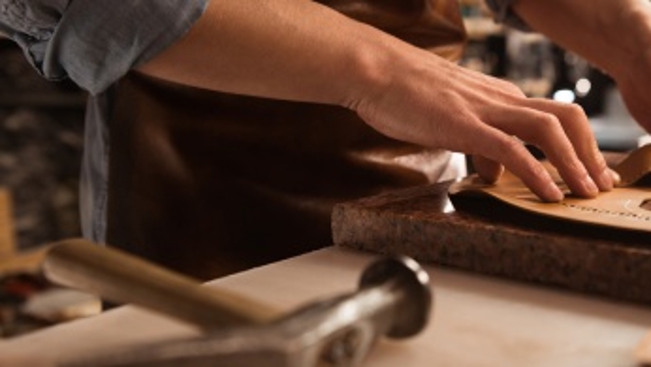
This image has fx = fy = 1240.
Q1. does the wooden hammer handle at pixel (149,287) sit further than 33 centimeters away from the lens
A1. yes

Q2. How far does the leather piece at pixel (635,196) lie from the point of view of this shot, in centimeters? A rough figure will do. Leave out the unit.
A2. 95

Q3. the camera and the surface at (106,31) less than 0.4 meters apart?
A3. no

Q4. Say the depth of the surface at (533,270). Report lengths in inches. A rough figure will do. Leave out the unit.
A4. 33

